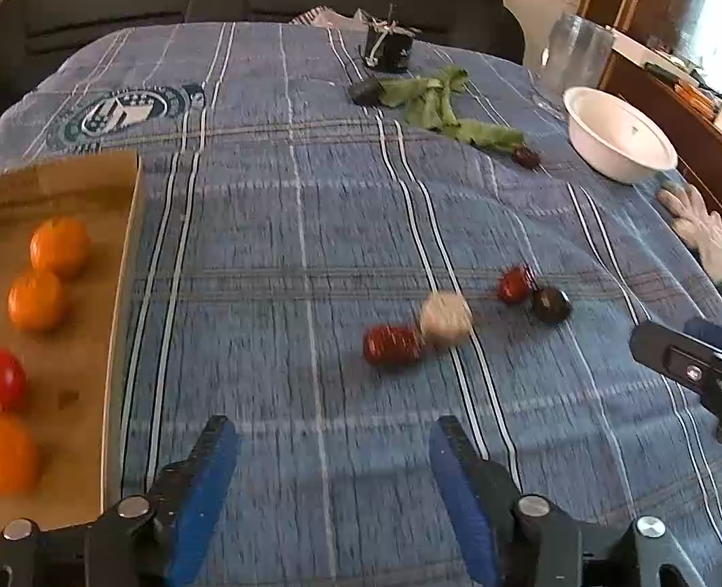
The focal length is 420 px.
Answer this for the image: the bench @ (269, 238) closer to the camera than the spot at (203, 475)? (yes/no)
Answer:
No
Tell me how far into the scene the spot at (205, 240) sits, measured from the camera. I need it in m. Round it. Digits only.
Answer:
0.23
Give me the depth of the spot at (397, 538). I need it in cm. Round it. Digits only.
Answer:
14
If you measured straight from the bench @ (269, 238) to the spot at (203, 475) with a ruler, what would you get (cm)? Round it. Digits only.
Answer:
17
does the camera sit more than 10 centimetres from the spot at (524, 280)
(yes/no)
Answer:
Yes
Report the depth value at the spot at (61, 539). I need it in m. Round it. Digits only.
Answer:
0.06
